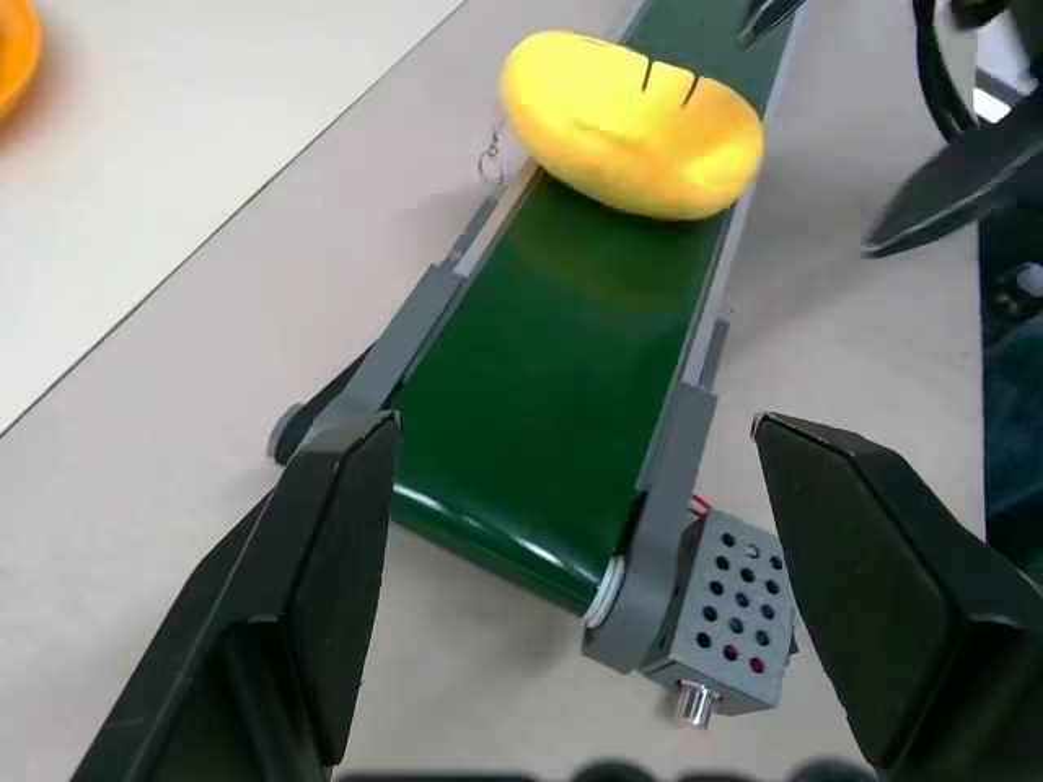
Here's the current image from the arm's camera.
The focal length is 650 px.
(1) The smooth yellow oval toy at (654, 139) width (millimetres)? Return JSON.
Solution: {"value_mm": 58}
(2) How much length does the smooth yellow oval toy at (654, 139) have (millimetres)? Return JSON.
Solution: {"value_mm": 107}
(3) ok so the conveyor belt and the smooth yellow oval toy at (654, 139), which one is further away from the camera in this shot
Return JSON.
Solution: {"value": "smooth yellow oval toy"}
